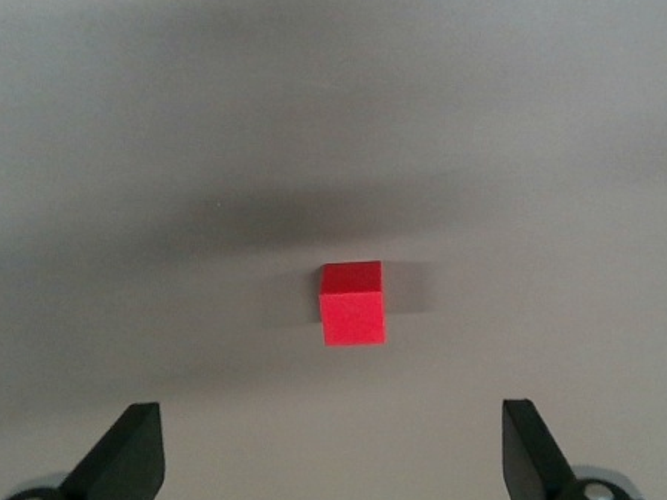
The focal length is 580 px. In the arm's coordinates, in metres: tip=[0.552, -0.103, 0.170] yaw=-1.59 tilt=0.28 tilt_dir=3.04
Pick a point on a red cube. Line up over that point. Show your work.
Red cube: at (353, 286)
Spot straight below the gripper: (355, 184)
Error right in the image: about -0.002 m
Error up in the image: about -0.051 m
Image right, in the arm's axes = (cos(yaw), sin(yaw)) = (cos(-1.59), sin(-1.59)) = (-0.019, -1.000)
Image up, in the arm's axes = (-sin(yaw), cos(yaw)) = (1.000, -0.019)
Move = error right * image right + error up * image up = -0.002 * (-0.019, -1.000) + (-0.051) * (1.000, -0.019) = (-0.051, 0.003) m
Goal = tip + move = (0.552, -0.103) + (-0.051, 0.003) = (0.501, -0.100) m
Length of the move = sqrt((-0.051)^2 + 0.003^2) = 0.051 m
Already lined up (within 0.02 m)? 0.051 >= 0.02, so no
